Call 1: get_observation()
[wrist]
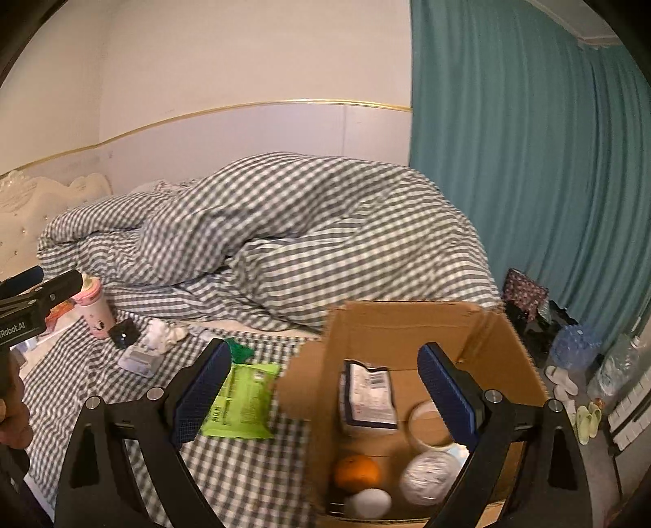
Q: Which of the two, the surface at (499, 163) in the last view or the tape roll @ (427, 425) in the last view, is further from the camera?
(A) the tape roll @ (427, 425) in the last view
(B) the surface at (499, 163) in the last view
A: (B)
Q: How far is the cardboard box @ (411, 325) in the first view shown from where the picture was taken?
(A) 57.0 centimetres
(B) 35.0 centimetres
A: (B)
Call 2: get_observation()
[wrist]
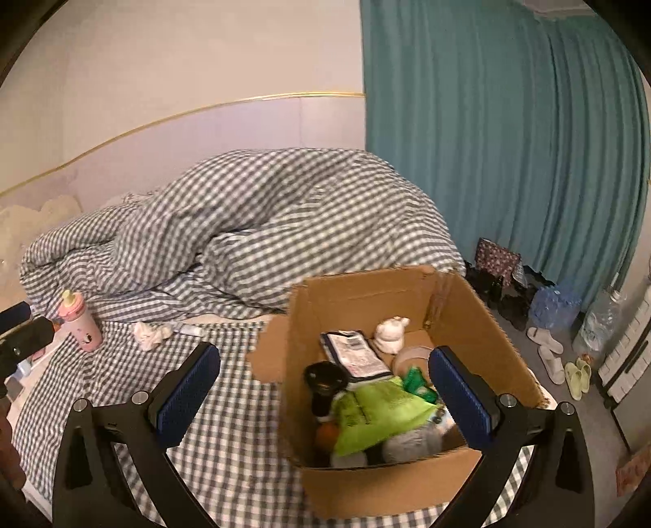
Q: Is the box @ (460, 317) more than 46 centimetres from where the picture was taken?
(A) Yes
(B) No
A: (B)
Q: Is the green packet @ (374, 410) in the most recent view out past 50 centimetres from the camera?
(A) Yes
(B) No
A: (B)
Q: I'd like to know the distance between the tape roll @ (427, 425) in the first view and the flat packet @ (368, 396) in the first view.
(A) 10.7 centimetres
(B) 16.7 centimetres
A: (A)
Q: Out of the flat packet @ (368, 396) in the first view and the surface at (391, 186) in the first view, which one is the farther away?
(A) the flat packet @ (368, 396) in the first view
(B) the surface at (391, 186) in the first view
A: (B)
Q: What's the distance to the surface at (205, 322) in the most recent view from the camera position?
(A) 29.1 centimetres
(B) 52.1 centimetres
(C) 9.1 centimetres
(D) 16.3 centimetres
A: (B)
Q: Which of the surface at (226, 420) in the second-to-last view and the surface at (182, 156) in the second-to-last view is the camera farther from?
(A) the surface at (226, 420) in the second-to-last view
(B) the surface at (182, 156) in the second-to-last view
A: (B)
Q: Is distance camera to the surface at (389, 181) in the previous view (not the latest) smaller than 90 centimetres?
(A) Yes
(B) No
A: (A)
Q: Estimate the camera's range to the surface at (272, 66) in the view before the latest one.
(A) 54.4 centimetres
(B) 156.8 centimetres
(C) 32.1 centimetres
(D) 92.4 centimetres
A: (D)
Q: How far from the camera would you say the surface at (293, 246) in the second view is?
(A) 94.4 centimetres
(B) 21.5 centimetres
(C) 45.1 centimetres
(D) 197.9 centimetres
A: (C)
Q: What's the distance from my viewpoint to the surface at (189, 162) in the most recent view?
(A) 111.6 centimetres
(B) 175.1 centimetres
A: (A)
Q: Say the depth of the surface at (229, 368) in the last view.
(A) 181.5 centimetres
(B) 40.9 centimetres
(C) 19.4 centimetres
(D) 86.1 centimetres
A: (B)
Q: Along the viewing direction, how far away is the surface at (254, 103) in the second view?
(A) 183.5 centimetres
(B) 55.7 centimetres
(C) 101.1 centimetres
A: (C)
